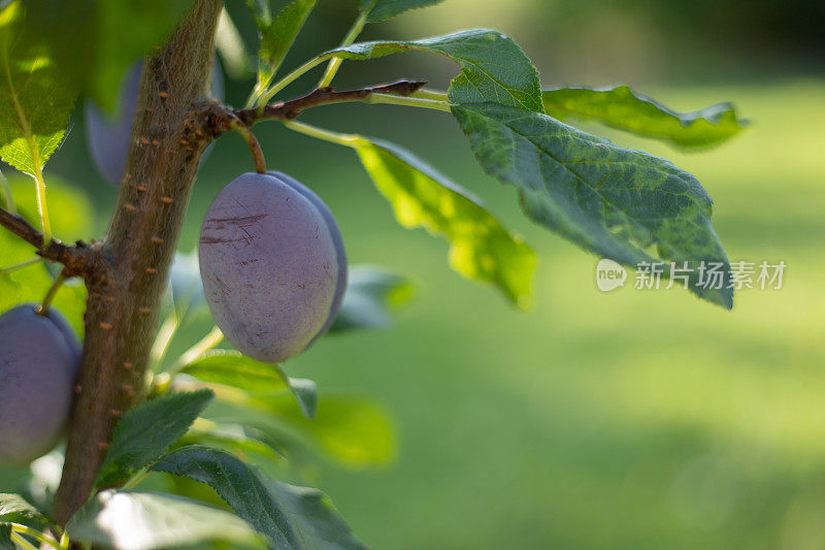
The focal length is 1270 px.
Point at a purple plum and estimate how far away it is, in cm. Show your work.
Position in the image: (268, 266)
Endpoints: (254, 173), (283, 359)
Span in the image = √((283 - 254)² + (359 - 173)²) = 188 px
Physical span ≈ 4.6 cm
Depth = focal length × physical span / span in the image = 1270 × 4.6 / 188 = 31.1 cm
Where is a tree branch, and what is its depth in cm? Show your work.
Position in the image: (286, 109)
Endpoints: (189, 126), (426, 83)
Span in the image = √((426 - 189)² + (126 - 83)²) = 241 px
Physical span ≈ 5.7 cm
Depth = focal length × physical span / span in the image = 1270 × 5.7 / 241 = 30.0 cm
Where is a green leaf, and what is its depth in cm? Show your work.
Position in the image: (597, 191)
Endpoints: (453, 112), (729, 267)
Span in the image = √((729 - 453)² + (267 - 112)²) = 317 px
Physical span ≈ 6.8 cm
Depth = focal length × physical span / span in the image = 1270 × 6.8 / 317 = 27.2 cm
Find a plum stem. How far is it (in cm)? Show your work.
Position in the image: (251, 144)
Endpoints: (236, 118), (265, 172)
Span in the image = √((265 - 236)² + (172 - 118)²) = 61 px
Physical span ≈ 1.5 cm
Depth = focal length × physical span / span in the image = 1270 × 1.5 / 61 = 31.2 cm
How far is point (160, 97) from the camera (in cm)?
30.4
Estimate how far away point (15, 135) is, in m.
0.30
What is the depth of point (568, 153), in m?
0.28
